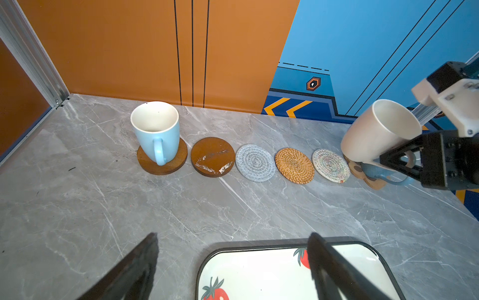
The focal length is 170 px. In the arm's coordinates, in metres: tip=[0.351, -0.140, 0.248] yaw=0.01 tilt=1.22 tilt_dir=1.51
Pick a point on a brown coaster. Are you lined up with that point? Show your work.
Brown coaster: at (213, 157)
Where the gripper would land if lowered straight down: (203, 288)
Offset right in the picture ≈ -0.001 m
Offset up in the picture ≈ 0.233 m
Picture right, in the arm's axes = (cos(yaw), sin(yaw)) = (cos(0.01), sin(0.01)) = (1.000, 0.010)
Picture up, in the arm's axes = (-sin(yaw), cos(yaw)) = (-0.010, 1.000)
Move = offset right × picture right + offset up × picture up = -0.001 × (1.000, 0.010) + 0.233 × (-0.010, 1.000) = (-0.003, 0.233) m
Target = tip + move = (0.351, -0.140) + (-0.003, 0.233) = (0.348, 0.093) m
Length of the move = √((-0.003)² + 0.233²) = 0.233 m
Lined up (within 0.02 m)? 0.233 ≥ 0.02, so no
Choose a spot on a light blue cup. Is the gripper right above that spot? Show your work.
Light blue cup: at (155, 117)
Where the gripper would land if lowered straight down: (203, 288)
Offset right in the picture ≈ -0.130 m
Offset up in the picture ≈ 0.252 m
Picture right, in the arm's axes = (cos(yaw), sin(yaw)) = (cos(0.01), sin(0.01)) = (1.000, 0.010)
Picture up, in the arm's axes = (-sin(yaw), cos(yaw)) = (-0.010, 1.000)
Move = offset right × picture right + offset up × picture up = -0.130 × (1.000, 0.010) + 0.252 × (-0.010, 1.000) = (-0.133, 0.251) m
Target = tip + move = (0.351, -0.140) + (-0.133, 0.251) = (0.218, 0.111) m
Length of the move = √((-0.133)² + 0.251²) = 0.284 m
Lined up (within 0.02 m)? 0.284 ≥ 0.02, so no
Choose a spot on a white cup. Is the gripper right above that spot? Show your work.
White cup: at (380, 125)
Where the gripper would land if lowered straight down: (203, 288)
Offset right in the picture ≈ 0.247 m
Offset up in the picture ≈ 0.176 m
Picture right, in the arm's axes = (cos(yaw), sin(yaw)) = (cos(0.01), sin(0.01)) = (1.000, 0.010)
Picture up, in the arm's axes = (-sin(yaw), cos(yaw)) = (-0.010, 1.000)
Move = offset right × picture right + offset up × picture up = 0.247 × (1.000, 0.010) + 0.176 × (-0.010, 1.000) = (0.245, 0.178) m
Target = tip + move = (0.351, -0.140) + (0.245, 0.178) = (0.596, 0.038) m
Length of the move = √(0.245² + 0.178²) = 0.303 m
Lined up (within 0.02 m)? 0.303 ≥ 0.02, so no
